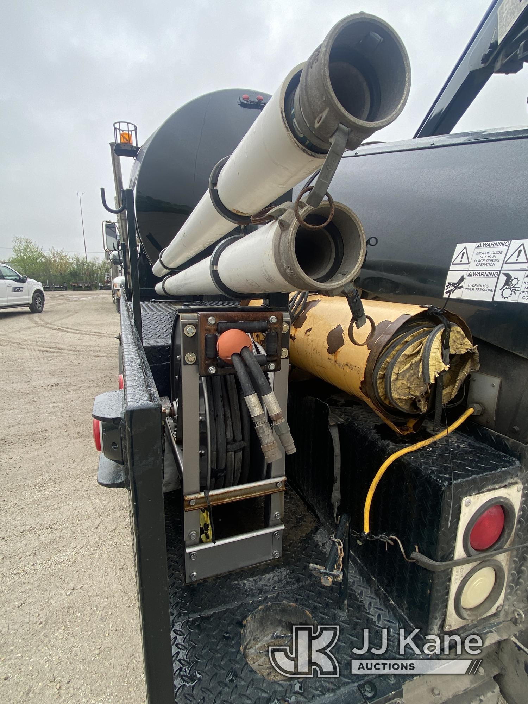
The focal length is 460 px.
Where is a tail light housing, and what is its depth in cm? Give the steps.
Position in the image: (483, 540)
Edges: (462, 626), (501, 488)
Apparent span = √((501 − 462)² + (626 − 488)²) = 143 px
True span ≈ 30.5 cm
Distance from the camera = focal length × true span / apparent span = 460 × 30.5 / 143 = 98.1 cm
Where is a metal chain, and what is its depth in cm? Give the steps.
Position in the image: (383, 540)
Edges: (350, 529), (416, 551)
Apparent span = √((416 − 350)² + (551 − 529)²) = 70 px
True span ≈ 15.9 cm
Distance from the camera = focal length × true span / apparent span = 460 × 15.9 / 70 = 104.5 cm
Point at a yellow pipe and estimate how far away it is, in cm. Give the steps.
Position in the image: (333, 339)
Edges: (293, 363), (418, 305)
Apparent span = √((418 − 293)² + (363 − 305)²) = 138 px
True span ≈ 33.8 cm
Distance from the camera = focal length × true span / apparent span = 460 × 33.8 / 138 = 112.7 cm
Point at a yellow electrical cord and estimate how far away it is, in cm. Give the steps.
Position in the image: (400, 454)
Edges: (363, 509), (473, 408)
Apparent span = √((473 − 363)² + (509 − 408)²) = 149 px
True span ≈ 32.8 cm
Distance from the camera = focal length × true span / apparent span = 460 × 32.8 / 149 = 101.3 cm
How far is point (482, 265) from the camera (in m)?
0.946
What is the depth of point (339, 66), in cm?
59.7
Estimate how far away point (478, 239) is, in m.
0.955
